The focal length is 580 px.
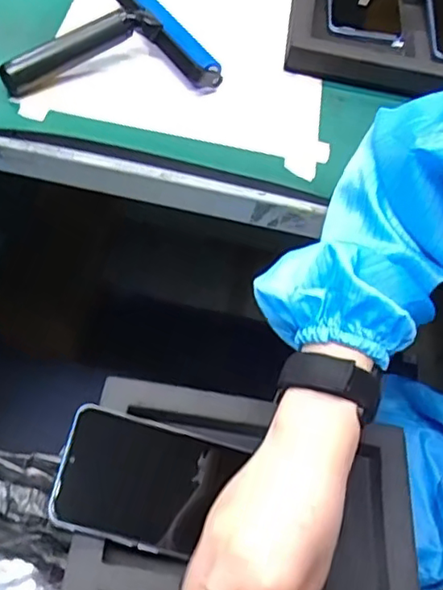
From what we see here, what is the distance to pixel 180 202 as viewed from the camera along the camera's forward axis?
0.498 m

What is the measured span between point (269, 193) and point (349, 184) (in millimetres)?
94

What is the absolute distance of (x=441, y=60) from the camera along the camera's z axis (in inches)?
22.41

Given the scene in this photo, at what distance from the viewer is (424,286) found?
14.34 inches

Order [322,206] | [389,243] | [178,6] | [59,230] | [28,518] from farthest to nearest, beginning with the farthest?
[59,230] > [178,6] > [322,206] > [28,518] > [389,243]

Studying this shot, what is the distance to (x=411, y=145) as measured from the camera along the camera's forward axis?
334mm

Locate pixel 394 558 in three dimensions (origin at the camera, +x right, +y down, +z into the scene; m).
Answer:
(0.111, 0.169, 0.398)

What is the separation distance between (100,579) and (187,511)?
90 mm

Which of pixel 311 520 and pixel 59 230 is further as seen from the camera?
pixel 59 230

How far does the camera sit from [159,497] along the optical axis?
737 millimetres

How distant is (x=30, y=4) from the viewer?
57.4 centimetres

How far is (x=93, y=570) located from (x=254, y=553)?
0.118m

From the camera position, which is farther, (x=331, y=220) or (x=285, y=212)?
(x=285, y=212)

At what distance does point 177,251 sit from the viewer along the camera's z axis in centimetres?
88.0

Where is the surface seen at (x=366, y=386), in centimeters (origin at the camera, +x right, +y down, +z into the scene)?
(8.3, 5.2, 34.5)

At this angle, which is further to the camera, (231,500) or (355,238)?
(355,238)

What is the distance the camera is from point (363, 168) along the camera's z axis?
1.270ft

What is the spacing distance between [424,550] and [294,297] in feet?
0.743

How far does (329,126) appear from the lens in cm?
53.2

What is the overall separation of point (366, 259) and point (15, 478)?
311 millimetres

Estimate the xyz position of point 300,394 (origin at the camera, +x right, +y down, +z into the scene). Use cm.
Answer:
(4.7, 5.8, 35.4)

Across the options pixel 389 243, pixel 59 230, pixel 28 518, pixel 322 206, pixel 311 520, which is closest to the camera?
pixel 311 520

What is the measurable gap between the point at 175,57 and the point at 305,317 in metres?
0.296
